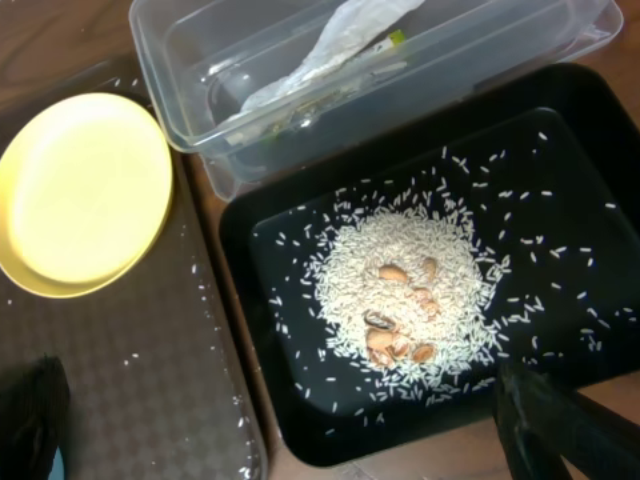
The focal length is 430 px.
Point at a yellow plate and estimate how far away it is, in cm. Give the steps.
Location: (82, 182)
Edge pixels: (79, 96), (79, 295)
Size in pixels = 295 - 96 = 199 px
Physical size ≈ 18.0 cm
Depth = focal length · physical size / size in pixels = 430 · 18.0 / 199 = 38.9 cm
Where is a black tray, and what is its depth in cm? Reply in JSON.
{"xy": [594, 164], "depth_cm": 29.2}
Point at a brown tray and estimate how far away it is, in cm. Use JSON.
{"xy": [162, 415], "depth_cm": 32.8}
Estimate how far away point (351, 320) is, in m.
0.31
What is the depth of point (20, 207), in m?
0.40
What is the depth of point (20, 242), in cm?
38.9
